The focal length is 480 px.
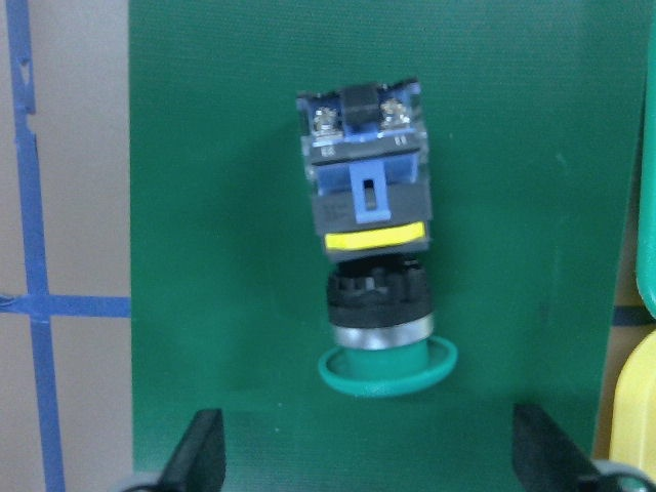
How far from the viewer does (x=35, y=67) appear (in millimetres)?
210

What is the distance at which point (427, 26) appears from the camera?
135 millimetres

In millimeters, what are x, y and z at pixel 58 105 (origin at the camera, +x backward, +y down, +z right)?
(-211, -63, -121)

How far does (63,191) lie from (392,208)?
0.169m

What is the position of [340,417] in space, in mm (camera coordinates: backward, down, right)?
(-153, 55, 3)

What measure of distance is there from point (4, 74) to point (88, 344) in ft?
0.421

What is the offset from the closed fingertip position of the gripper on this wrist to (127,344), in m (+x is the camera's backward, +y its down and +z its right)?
(-0.066, -0.011, -0.108)

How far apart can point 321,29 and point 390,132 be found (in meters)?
0.043

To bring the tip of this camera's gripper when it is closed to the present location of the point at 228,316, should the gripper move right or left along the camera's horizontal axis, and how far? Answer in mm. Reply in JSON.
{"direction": "left", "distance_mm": 44}

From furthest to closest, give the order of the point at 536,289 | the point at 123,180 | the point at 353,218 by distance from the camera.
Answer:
the point at 123,180 → the point at 536,289 → the point at 353,218

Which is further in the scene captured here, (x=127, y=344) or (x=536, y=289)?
(x=127, y=344)

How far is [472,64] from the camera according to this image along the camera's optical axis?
5.37 inches

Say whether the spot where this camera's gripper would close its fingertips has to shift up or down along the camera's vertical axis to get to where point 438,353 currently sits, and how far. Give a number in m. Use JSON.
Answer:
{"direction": "up", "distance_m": 0.026}

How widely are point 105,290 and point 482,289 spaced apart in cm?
17.1

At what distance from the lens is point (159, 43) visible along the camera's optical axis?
0.138m

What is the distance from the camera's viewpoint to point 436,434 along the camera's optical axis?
0.152 metres

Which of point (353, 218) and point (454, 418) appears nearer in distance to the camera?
point (353, 218)

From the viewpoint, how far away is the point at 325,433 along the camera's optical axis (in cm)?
15.4

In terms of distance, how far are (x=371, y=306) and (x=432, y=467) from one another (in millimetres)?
68

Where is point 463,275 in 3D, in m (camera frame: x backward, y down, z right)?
(-0.145, 0.009, 0.041)

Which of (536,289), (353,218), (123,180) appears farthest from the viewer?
(123,180)

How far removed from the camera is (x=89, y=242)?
8.66 inches

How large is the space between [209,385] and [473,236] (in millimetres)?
95

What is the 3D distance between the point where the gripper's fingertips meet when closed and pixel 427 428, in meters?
0.021

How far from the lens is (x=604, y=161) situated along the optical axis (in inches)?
5.45

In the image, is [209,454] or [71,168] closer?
[209,454]

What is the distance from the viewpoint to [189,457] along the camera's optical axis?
0.117 meters
